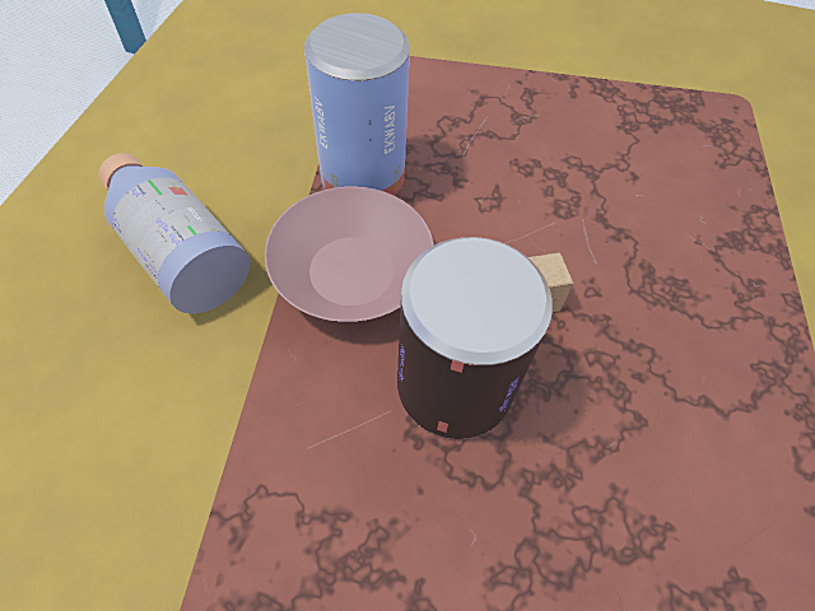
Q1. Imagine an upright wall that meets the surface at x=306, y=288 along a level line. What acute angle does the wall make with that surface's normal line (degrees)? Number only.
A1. 40

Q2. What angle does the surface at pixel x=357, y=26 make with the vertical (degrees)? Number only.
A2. 90

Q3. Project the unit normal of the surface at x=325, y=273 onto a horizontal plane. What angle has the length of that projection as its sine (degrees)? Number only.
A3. 0

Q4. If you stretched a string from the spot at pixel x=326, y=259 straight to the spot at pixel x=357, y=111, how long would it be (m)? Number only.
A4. 0.104

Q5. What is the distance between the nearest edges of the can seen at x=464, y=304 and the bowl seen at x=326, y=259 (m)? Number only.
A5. 0.016

